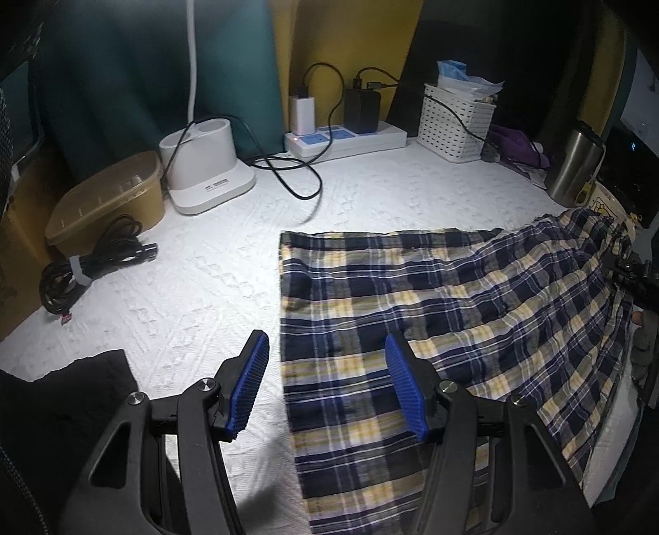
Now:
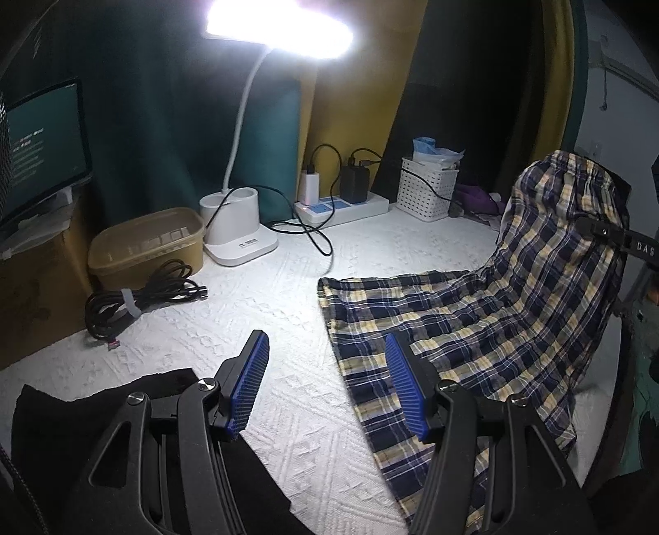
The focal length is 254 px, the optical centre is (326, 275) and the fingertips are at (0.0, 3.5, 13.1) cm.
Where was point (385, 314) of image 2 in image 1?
[370, 290]
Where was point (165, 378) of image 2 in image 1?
[97, 361]
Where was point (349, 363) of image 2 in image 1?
[295, 368]
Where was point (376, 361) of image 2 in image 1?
[337, 369]
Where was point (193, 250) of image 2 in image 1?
[147, 200]
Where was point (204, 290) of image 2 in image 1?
[152, 248]
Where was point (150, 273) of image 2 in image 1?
[100, 234]
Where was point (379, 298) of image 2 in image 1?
[366, 264]
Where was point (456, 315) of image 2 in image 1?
[475, 301]
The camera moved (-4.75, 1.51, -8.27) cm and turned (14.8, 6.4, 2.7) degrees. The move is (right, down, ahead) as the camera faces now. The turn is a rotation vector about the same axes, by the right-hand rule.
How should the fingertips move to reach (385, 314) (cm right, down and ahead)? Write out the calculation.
In image 1: (370, 290)
Lens distortion: small
Without the rotation = (370, 290) rotated by (-14.8, -6.4, -2.7) degrees = (345, 356)
Parallax in y = 356 − 314 = 42 px
Pixels from centre = 356 − 275 = 81 px
Depth = (focal length × move down − pixels from centre × move ahead) ÷ parallax = (254 × 1.51 − 81 × (-8.27)) ÷ 42 = (383.54 − (-669.87)) ÷ 42 = 1053.41 ÷ 42 = 25.1 cm
Right of the camera ≈ 6.0 cm
Down from the camera ≈ 4.0 cm
Offset = (right, down, depth) − fingertips = (6.0, 4.0, 25.1) − (0.0, 3.5, 13.1) = (6.0, 0.5, 12.0) cm
Is that point where the fingertips would close? no
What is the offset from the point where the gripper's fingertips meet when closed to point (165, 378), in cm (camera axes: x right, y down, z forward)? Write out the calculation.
In image 1: (97, 361)
Lens distortion: too large to triangulate
Estimated depth ≈ 16.8 cm
Right of the camera ≈ -13.4 cm
Down from the camera ≈ 8.6 cm
Offset = (right, down, depth) − fingertips = (-13.4, 8.6, 16.8) − (0.0, 3.5, 13.1) = (-13.4, 5.1, 3.7) cm
Is that point where the fingertips would close? no
